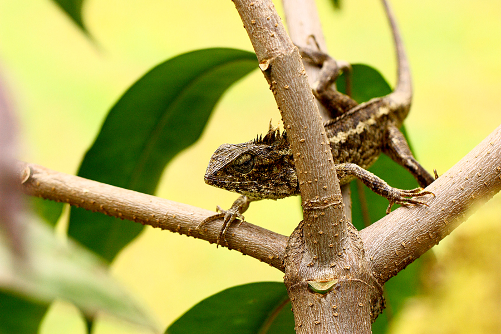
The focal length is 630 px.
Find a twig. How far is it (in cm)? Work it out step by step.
Pixel: (149, 211)
Opposite edges: (20, 173), (283, 249)
Apparent span = √((283 − 20)² + (249 − 173)²) = 274 px
Real span ≈ 6.9 cm
Distance from the camera = focal length × real span ÷ apparent span = 630 × 6.9 ÷ 274 = 15.9 cm
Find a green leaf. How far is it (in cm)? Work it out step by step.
Pixel: (153, 133)
Opposite edges: (75, 239), (217, 48)
Apparent span = √((217 − 75)² + (239 − 48)²) = 238 px
Real span ≈ 7.6 cm
Distance from the camera = focal length × real span ÷ apparent span = 630 × 7.6 ÷ 238 = 20.1 cm
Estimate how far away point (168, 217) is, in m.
0.156
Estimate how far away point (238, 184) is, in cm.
16.9
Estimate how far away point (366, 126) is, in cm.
20.0
